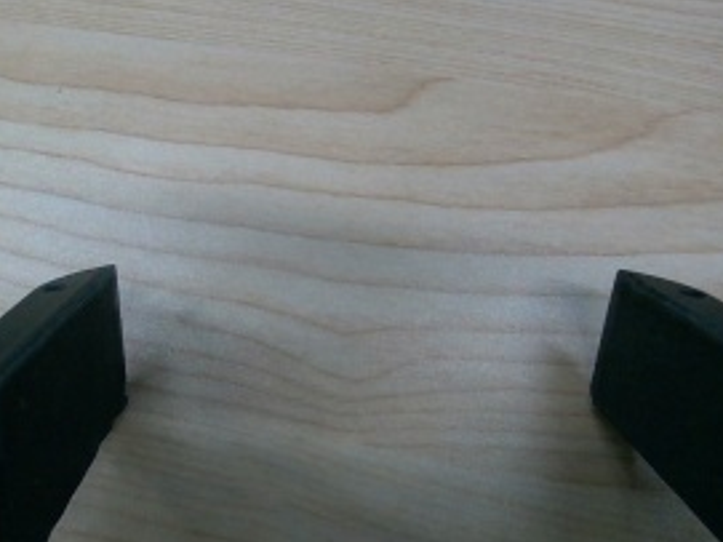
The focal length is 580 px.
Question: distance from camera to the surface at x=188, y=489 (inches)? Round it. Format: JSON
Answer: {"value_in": 4}

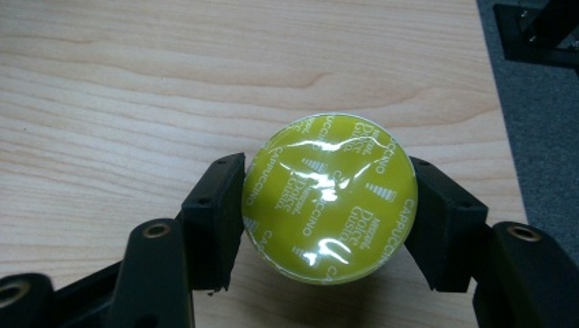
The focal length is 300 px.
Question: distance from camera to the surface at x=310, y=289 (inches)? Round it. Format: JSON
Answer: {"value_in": 4}

